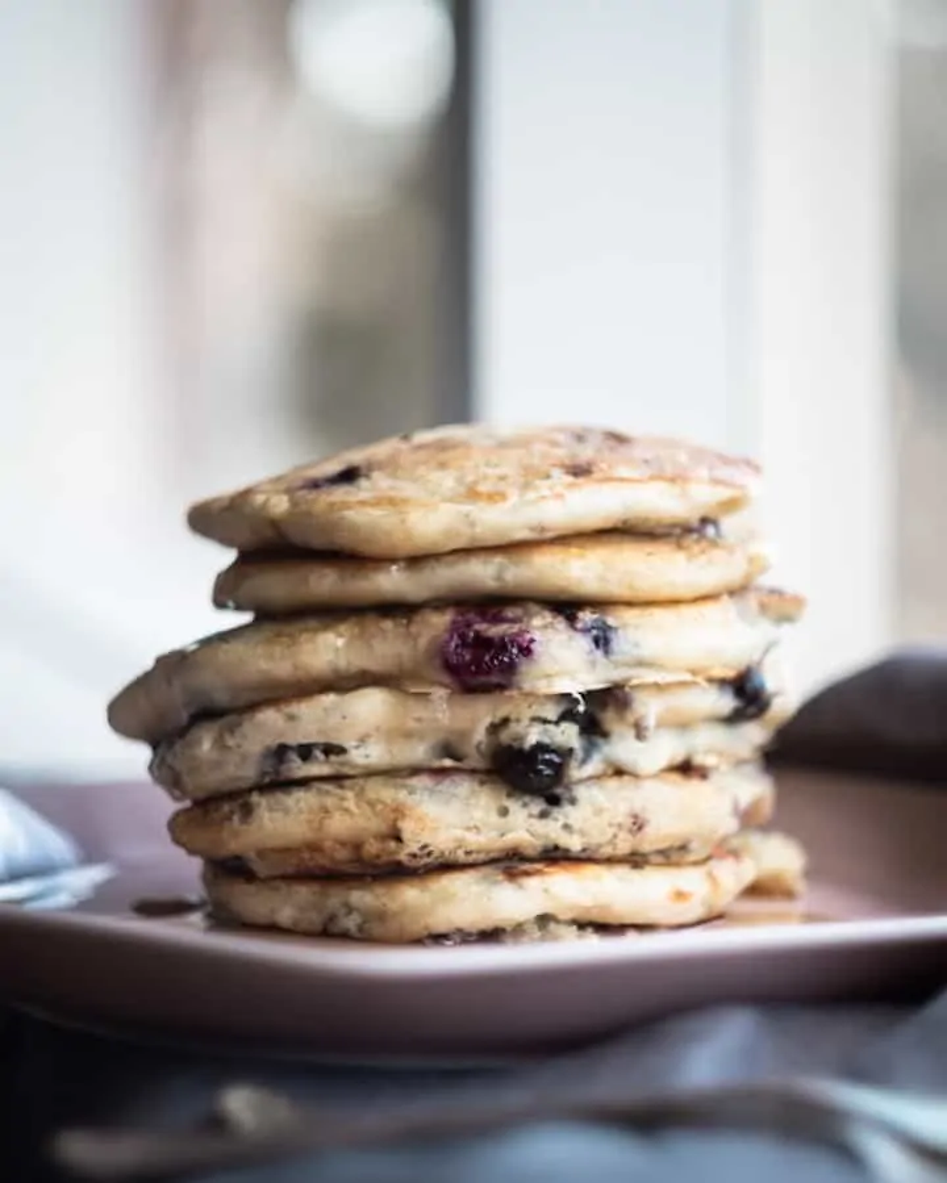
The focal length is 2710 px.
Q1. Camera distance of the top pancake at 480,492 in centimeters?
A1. 43.6

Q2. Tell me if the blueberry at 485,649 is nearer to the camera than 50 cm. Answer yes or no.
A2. yes

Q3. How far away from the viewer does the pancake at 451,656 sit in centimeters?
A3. 43.2

